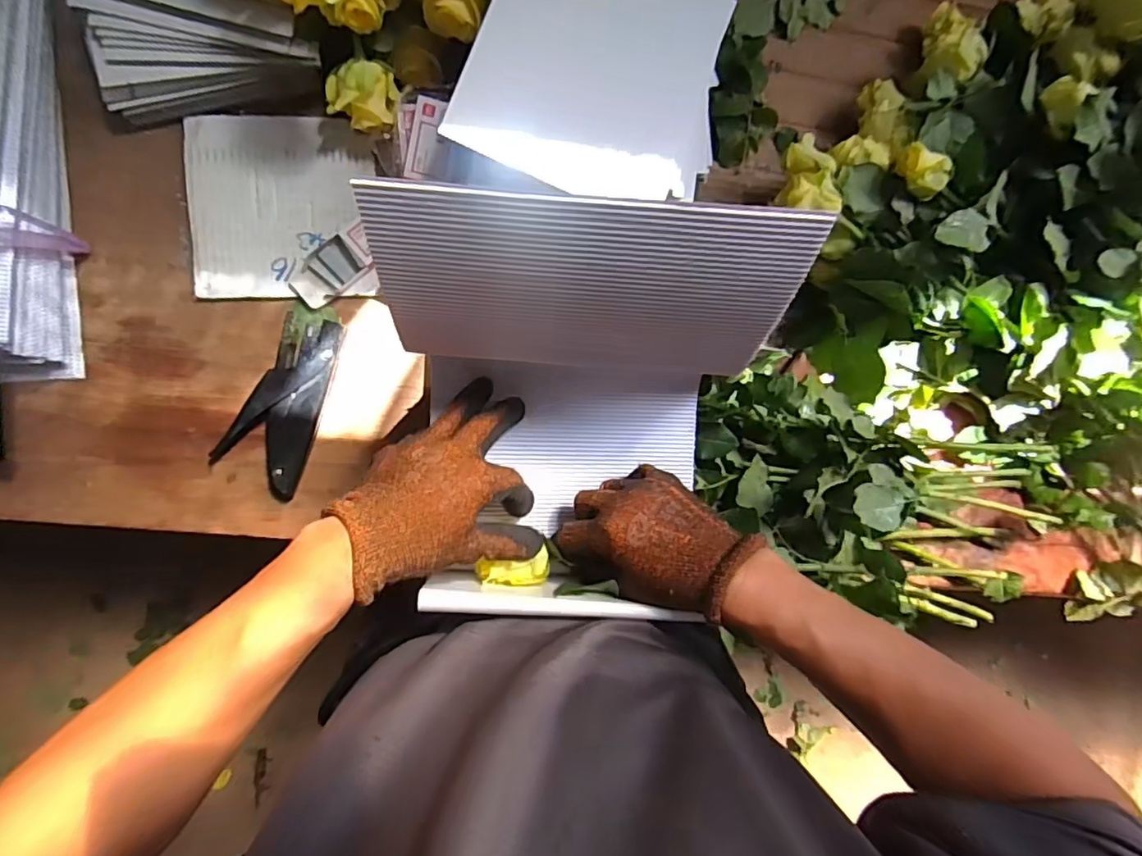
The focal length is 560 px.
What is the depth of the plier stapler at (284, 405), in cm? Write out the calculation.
Endpoints: (343, 326), (266, 474)
Actual span: about 14.7 cm
Span in the image = sqrt((343 - 266)^2 + (474 - 326)^2) = 167 px
Depth = focal length * actual span / span in the image = 560 * 14.7 / 167 = 49.3 cm
